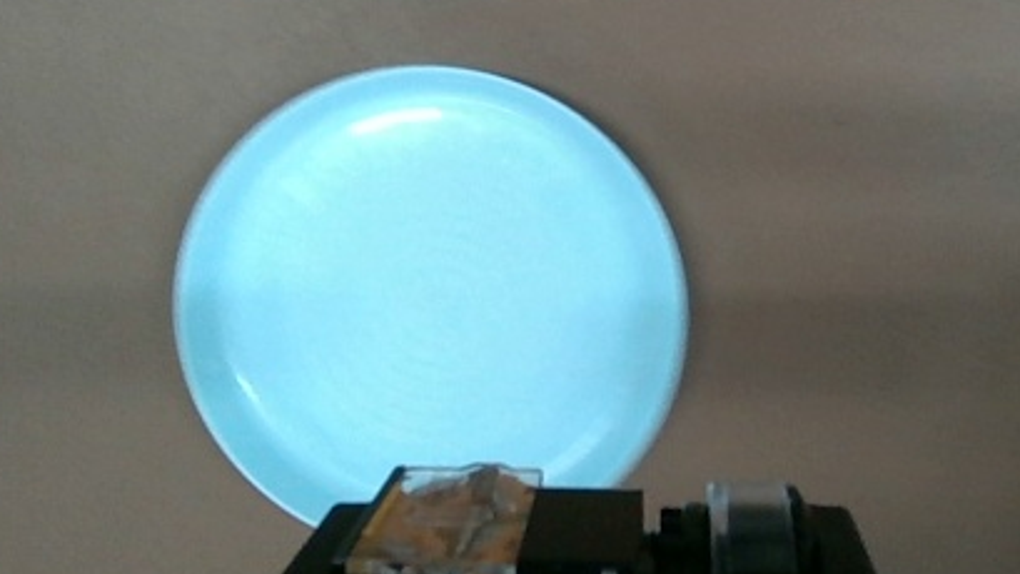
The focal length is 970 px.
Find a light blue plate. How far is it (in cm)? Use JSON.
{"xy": [427, 270], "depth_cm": 36.6}
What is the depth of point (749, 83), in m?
0.372
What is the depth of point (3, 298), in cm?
36.4
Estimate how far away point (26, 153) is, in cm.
35.7
